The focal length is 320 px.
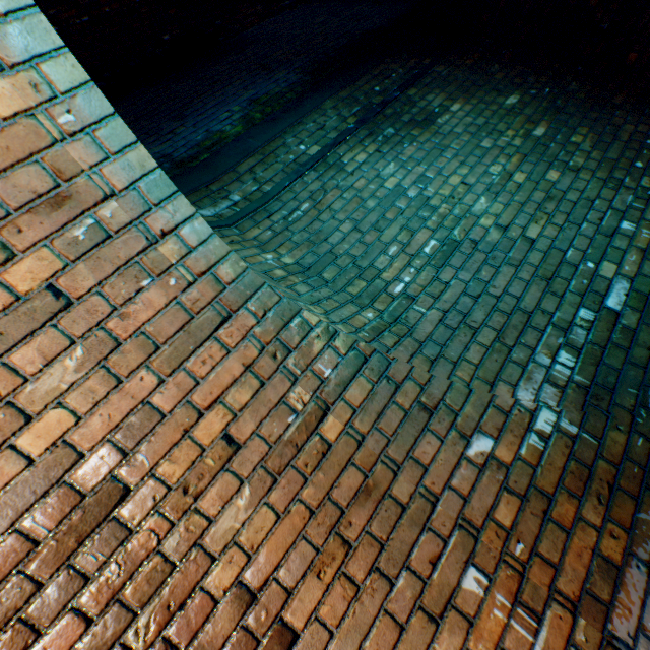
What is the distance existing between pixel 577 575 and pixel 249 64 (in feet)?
16.0

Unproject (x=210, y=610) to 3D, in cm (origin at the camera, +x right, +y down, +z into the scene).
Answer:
(-38, 94, 107)

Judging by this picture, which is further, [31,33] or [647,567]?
[647,567]

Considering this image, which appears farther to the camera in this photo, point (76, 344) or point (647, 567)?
point (647, 567)

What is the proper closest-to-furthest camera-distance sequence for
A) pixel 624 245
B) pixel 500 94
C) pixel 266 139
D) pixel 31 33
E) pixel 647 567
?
pixel 31 33 → pixel 647 567 → pixel 624 245 → pixel 266 139 → pixel 500 94

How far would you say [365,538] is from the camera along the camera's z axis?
122cm

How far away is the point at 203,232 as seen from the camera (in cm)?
124

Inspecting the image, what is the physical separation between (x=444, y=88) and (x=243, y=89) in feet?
6.58

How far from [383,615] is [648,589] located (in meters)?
0.97

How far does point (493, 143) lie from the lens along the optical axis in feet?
8.66

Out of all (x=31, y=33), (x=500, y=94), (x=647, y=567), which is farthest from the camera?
(x=500, y=94)

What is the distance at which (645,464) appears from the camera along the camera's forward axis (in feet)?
4.55

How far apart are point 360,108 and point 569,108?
5.98ft

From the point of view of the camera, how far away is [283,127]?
2.90 m

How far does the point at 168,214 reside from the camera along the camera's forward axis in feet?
3.85

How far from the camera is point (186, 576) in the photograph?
107 centimetres

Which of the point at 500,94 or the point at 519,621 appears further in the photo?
the point at 500,94

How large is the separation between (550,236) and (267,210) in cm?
191

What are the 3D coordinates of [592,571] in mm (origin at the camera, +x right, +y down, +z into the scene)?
(990, 911, 1202)

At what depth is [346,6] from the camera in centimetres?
439

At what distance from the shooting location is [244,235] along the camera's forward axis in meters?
2.18

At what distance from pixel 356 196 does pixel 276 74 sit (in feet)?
7.14

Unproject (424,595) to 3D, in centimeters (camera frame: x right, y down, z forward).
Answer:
(35, 97, 116)
